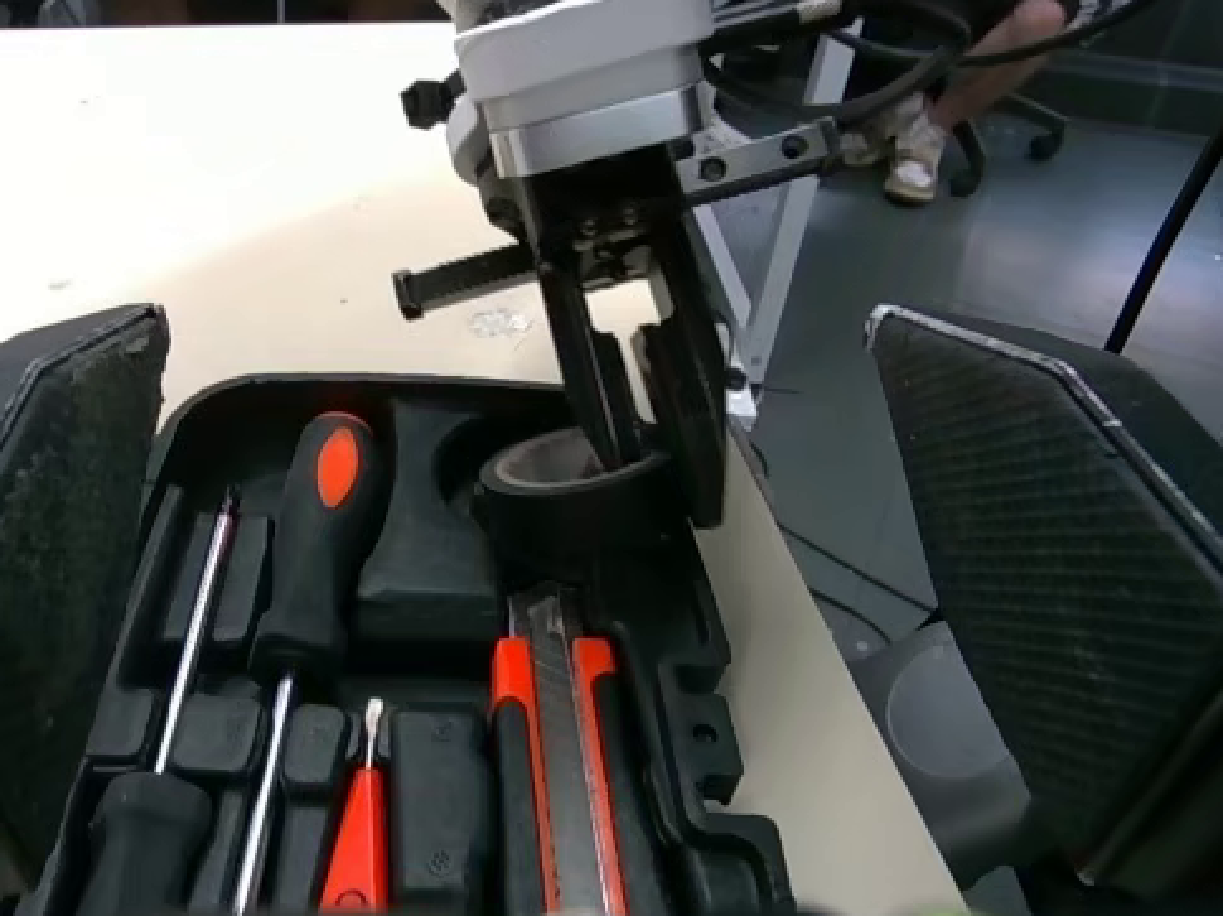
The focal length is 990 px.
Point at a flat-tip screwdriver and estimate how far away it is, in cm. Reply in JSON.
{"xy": [331, 508], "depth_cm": 26.3}
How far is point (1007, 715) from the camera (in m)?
0.08
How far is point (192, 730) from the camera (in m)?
0.22
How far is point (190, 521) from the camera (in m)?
0.28
